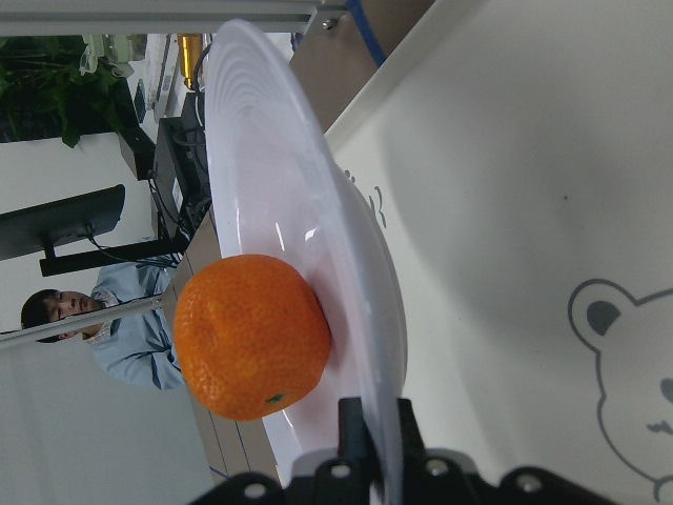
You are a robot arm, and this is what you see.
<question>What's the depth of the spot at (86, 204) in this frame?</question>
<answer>95.2 centimetres</answer>
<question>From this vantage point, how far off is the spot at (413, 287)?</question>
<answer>32.7 centimetres</answer>
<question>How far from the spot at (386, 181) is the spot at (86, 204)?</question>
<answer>82.2 centimetres</answer>
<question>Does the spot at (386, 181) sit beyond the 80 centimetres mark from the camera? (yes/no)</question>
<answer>no</answer>
